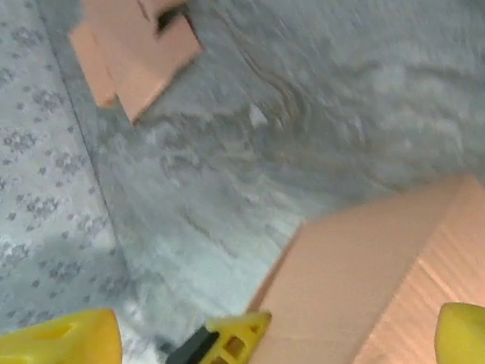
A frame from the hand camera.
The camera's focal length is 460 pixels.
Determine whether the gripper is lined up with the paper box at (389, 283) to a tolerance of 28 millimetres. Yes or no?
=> no
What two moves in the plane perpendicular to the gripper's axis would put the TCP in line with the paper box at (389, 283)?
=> 43 millimetres to the right and 45 millimetres down
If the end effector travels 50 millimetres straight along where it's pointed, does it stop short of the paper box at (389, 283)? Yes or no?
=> yes
